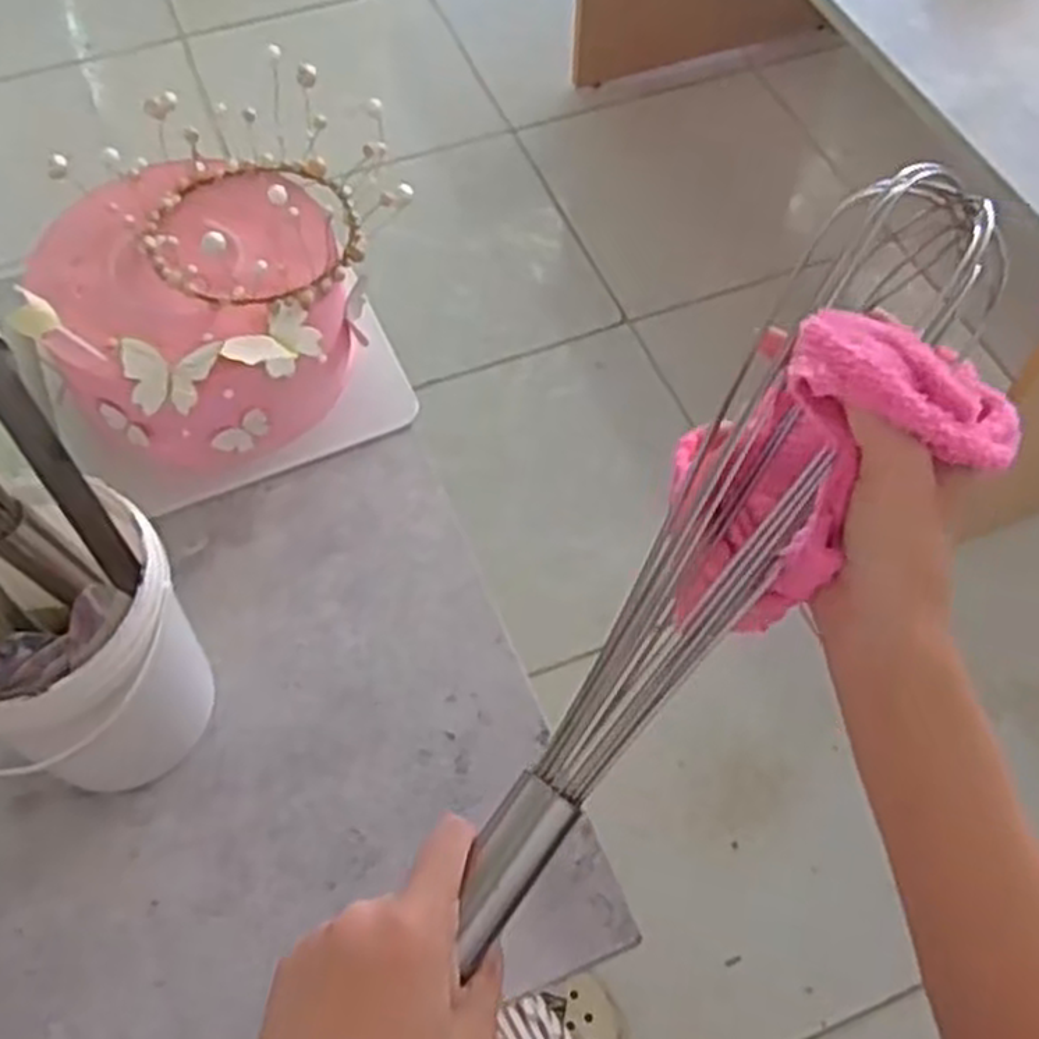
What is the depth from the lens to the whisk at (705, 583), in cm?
36.5
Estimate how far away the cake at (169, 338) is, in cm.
60.0
